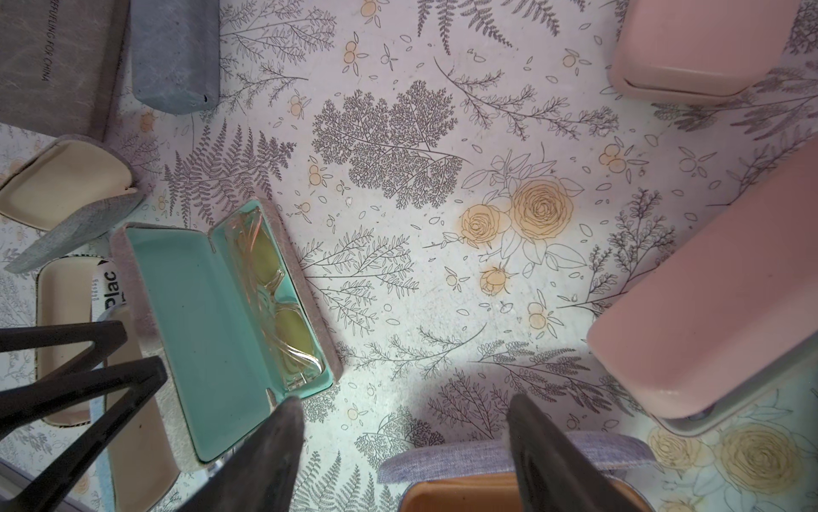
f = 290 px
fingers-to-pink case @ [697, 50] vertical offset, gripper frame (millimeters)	113 up
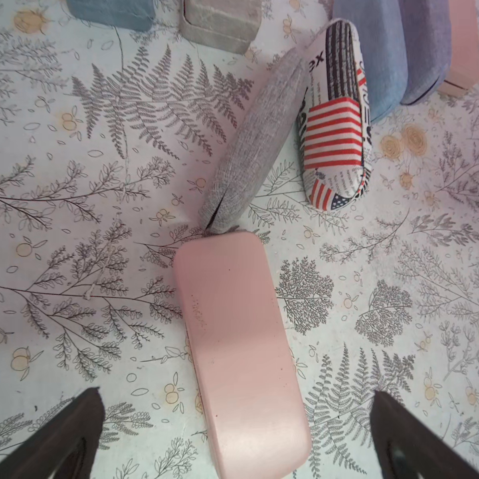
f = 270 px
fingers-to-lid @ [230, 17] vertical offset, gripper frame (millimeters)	149 up
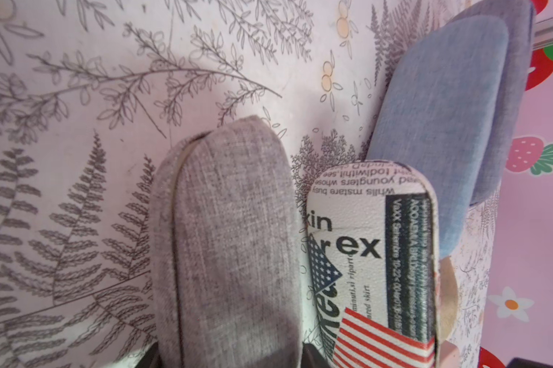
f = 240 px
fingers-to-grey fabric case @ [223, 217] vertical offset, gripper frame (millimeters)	50 up
